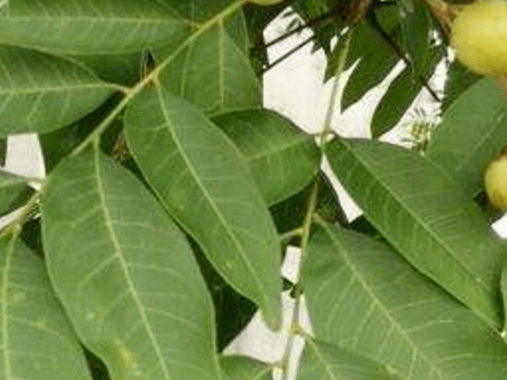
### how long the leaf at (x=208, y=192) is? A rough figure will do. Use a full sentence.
The maximum extent of the leaf at (x=208, y=192) is roughly 84 mm.

